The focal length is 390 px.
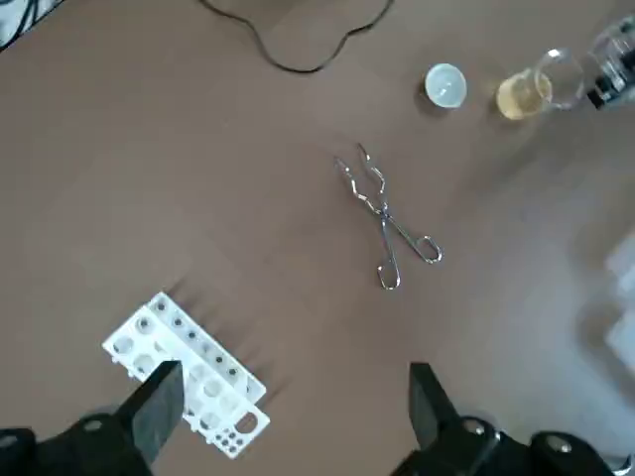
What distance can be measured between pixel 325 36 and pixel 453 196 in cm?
31.9

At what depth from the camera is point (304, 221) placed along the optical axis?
23.13 inches

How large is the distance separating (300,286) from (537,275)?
41.5 centimetres

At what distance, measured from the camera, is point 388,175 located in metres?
0.605

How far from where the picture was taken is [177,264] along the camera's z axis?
56.0cm

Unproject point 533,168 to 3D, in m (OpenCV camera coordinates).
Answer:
(0.363, -0.128, 0.648)

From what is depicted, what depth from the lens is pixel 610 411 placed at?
28.11 inches

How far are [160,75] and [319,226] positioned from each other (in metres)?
0.312

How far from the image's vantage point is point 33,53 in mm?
507

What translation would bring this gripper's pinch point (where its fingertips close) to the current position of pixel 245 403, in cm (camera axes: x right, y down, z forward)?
(-8.8, 15.9, 34.6)

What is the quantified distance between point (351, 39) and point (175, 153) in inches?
12.35

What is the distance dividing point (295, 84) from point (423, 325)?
431 mm

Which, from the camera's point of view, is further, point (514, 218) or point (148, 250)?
point (514, 218)

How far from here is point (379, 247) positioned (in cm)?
61.2

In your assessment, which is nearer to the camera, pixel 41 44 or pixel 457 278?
pixel 41 44

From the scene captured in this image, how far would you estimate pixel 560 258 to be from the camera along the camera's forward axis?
2.202 ft

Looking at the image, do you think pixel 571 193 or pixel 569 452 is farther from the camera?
pixel 571 193

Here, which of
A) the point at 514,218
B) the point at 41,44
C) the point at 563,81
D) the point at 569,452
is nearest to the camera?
the point at 569,452

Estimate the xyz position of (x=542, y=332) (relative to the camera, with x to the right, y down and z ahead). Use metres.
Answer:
(0.395, 0.158, 0.676)

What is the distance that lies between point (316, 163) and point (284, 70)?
14.2 cm

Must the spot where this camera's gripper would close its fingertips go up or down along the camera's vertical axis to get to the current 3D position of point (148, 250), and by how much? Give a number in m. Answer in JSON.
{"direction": "up", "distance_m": 0.041}

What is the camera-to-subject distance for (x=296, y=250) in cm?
58.9

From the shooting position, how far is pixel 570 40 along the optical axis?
2.105 ft

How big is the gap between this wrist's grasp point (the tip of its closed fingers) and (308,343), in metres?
0.460

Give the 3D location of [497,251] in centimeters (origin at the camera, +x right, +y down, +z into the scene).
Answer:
(30.2, 1.3, 64.9)

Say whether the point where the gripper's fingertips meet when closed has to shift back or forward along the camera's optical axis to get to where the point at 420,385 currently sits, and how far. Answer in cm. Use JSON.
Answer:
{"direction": "back", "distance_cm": 3.6}

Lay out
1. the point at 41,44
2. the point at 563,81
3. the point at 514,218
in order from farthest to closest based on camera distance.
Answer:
the point at 514,218 → the point at 563,81 → the point at 41,44
